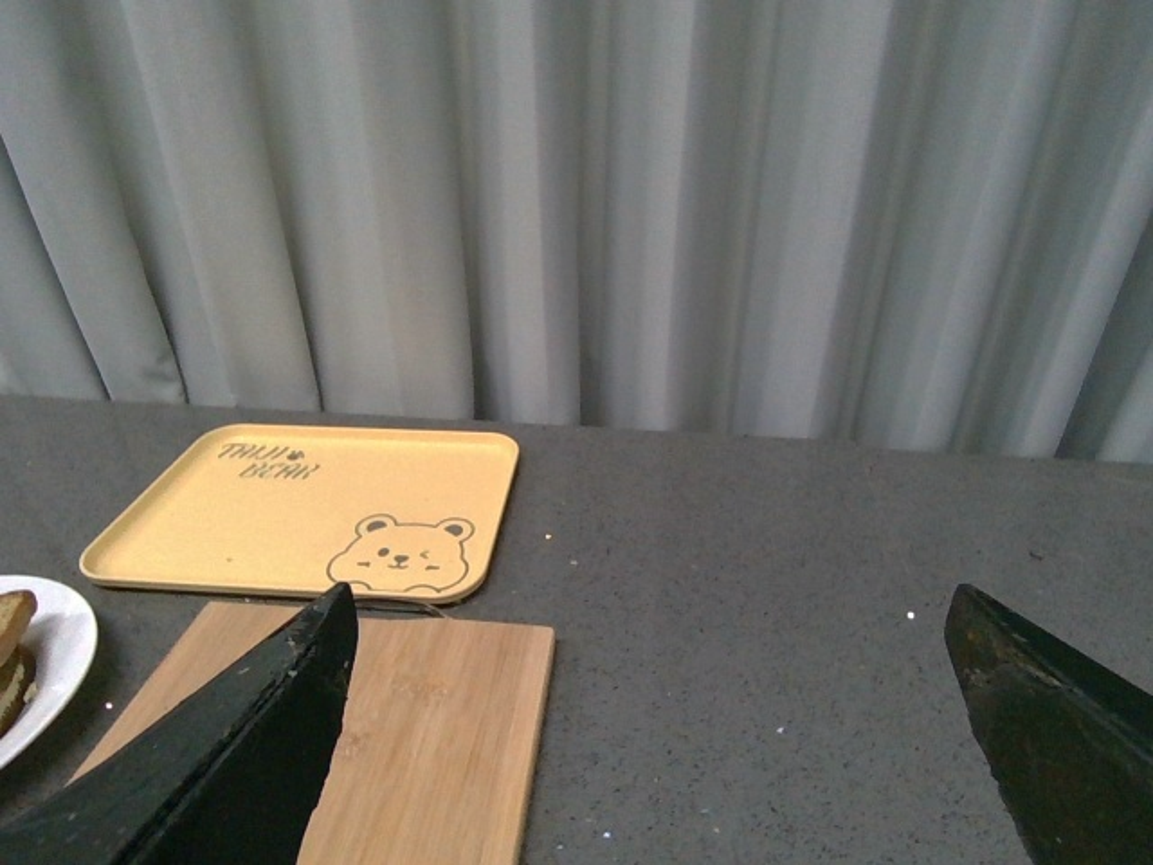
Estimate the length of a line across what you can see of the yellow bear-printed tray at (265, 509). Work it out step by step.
Actual size ≈ 31.2 cm
Opposite edges: (131, 503), (500, 519)
Size in pixels = √((500 - 131)² + (519 - 503)²) = 369 px
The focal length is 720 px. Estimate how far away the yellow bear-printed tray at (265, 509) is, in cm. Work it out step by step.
Distance from the camera = focal length × actual size / size in pixels = 720 × 31.2 / 369 = 60.9 cm
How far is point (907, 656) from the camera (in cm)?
46.5
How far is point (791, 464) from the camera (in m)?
0.682
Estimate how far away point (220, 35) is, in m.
0.566
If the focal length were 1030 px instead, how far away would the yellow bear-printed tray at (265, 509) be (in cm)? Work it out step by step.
Distance from the camera = focal length × actual size / size in pixels = 1030 × 31.2 / 369 = 87.1 cm
